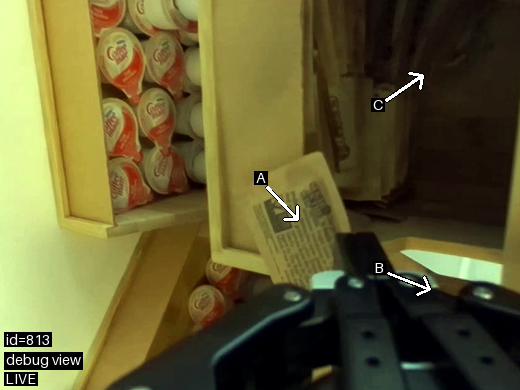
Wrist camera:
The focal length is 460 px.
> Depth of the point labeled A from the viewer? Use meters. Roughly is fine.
0.18
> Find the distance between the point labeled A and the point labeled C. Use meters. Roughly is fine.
0.14
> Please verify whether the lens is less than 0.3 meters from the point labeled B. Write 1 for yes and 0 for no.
1
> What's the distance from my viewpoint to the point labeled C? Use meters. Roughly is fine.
0.27
